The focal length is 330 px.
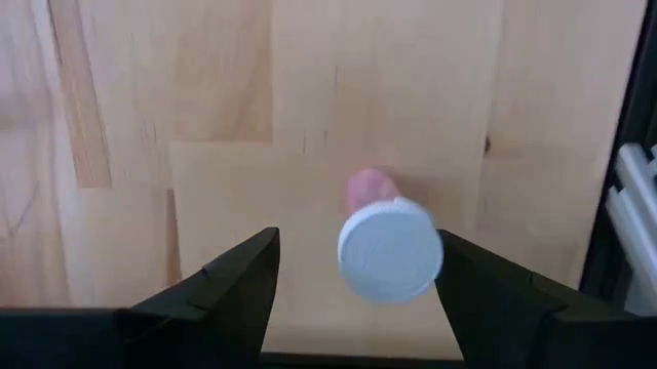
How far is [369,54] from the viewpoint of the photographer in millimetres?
133

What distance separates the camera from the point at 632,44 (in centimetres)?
13.1

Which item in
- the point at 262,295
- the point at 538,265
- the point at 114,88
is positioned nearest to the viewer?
the point at 262,295

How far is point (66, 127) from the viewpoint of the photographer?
0.142 metres

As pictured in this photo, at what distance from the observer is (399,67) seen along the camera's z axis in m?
0.134

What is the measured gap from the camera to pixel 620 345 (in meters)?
0.045

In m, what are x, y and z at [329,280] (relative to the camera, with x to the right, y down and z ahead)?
(-0.001, 0.045, 0.161)

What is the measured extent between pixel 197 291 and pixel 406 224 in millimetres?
51

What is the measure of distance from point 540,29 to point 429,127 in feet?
0.184

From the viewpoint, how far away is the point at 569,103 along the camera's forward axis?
0.137 meters

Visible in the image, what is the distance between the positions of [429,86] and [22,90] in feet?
0.559

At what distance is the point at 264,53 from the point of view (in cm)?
13.3

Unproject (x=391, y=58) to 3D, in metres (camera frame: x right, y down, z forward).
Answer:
(0.024, -0.052, 0.133)

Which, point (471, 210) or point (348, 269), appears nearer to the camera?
point (348, 269)

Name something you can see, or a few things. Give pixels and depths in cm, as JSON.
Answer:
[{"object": "white cap", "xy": [390, 251], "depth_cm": 8.6}]

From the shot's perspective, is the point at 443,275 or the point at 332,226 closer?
the point at 443,275

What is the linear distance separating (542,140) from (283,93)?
0.367 ft

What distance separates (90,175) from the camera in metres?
0.148
